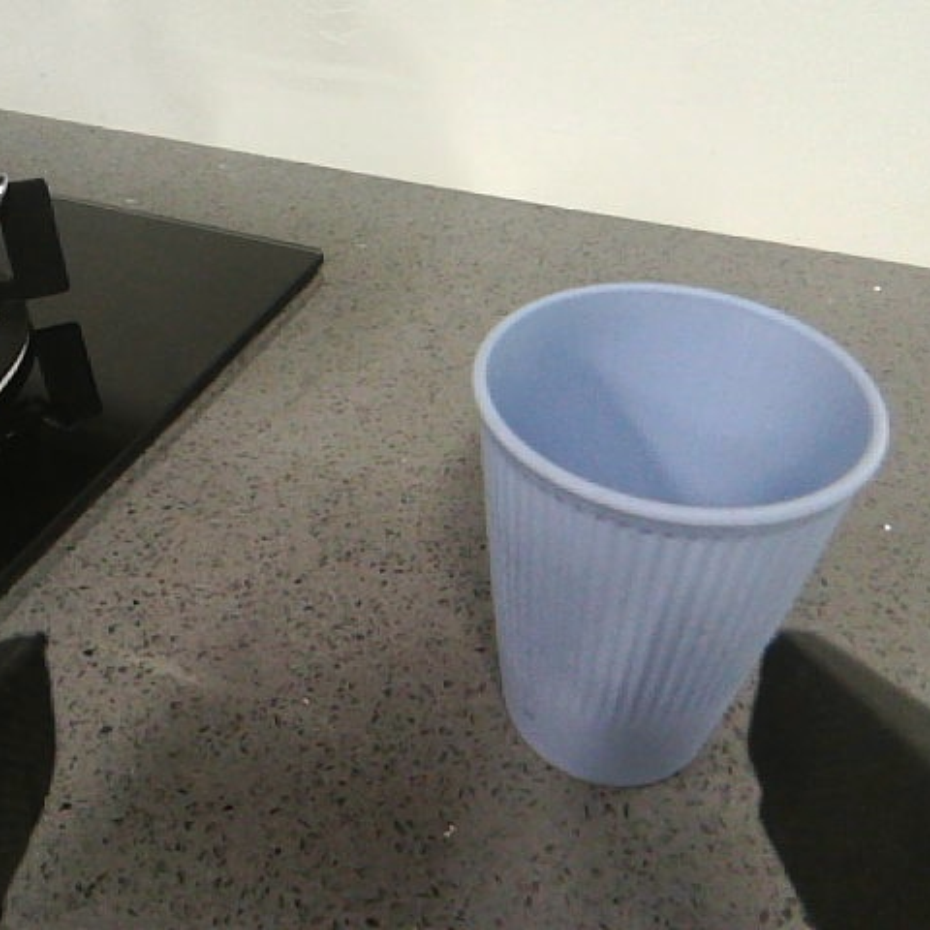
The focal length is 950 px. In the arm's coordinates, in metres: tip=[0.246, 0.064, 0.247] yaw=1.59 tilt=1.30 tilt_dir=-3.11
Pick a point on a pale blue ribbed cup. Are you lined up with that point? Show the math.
Pale blue ribbed cup: pixel (681, 440)
Where the gripper would land if lowered straight down: below the picture
Gap right in the picture ≈ 0.065 m
Gap up in the picture ≈ 0.117 m
Picture right, in the arm's axes = (cos(yaw), sin(yaw)) = (cos(1.59), sin(1.59)) = (-0.019, 1.000)
Picture up, in the arm's axes = (-sin(yaw), cos(yaw)) = (-1.000, -0.019)
Move = gap right * picture right + gap up * picture up = 0.065 * (-0.019, 1.000) + 0.117 * (-1.000, -0.019) = (-0.118, 0.063) m
New position = tip + move = (0.246, 0.064) + (-0.118, 0.063) = (0.128, 0.127) m
Distance to move = sqrt((-0.118)^2 + 0.063^2) = 0.134 m
Lined up (within 0.02 m)? 0.134 >= 0.02, so no
